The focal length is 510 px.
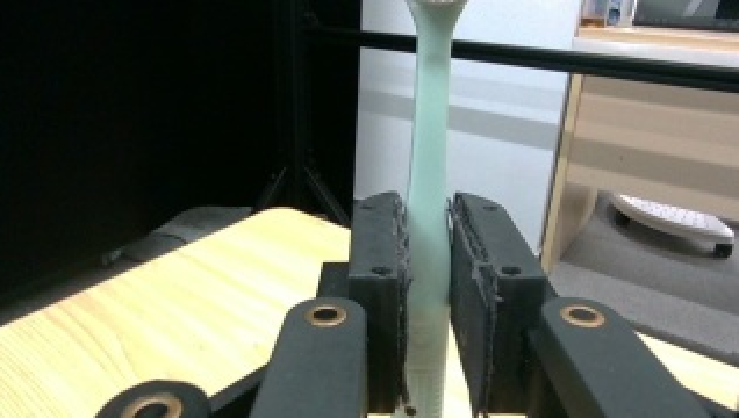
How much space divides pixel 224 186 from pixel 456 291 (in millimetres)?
1644

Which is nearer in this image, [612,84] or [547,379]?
[547,379]

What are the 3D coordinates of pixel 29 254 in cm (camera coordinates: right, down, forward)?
(-86.7, 11.5, 130.3)

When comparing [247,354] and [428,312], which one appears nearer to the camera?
[428,312]

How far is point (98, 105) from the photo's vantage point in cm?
129.8

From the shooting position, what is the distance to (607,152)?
135.3 cm

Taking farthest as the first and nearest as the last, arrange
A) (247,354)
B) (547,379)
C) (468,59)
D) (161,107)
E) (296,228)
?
(161,107)
(468,59)
(296,228)
(247,354)
(547,379)

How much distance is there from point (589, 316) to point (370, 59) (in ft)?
5.38

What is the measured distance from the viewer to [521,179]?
1.49m

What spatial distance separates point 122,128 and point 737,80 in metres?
1.41

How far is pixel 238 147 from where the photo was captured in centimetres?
162.6

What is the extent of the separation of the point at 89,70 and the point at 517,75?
1111mm

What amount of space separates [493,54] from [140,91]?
92.7 centimetres

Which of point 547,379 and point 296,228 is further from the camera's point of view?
point 296,228

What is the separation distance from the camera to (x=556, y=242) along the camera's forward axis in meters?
1.57

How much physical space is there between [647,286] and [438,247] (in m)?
1.67

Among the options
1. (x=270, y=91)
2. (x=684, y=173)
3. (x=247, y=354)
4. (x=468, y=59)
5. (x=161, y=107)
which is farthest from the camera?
(x=270, y=91)

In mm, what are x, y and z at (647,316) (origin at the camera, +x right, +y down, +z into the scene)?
(779, 303, 1392)

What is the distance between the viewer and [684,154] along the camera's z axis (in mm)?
1244

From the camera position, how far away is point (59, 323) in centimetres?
38.2

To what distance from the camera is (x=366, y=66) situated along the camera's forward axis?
5.419 feet

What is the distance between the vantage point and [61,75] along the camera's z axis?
1211 millimetres

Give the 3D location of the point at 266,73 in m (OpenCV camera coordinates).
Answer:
(-0.322, -0.426, 1.586)
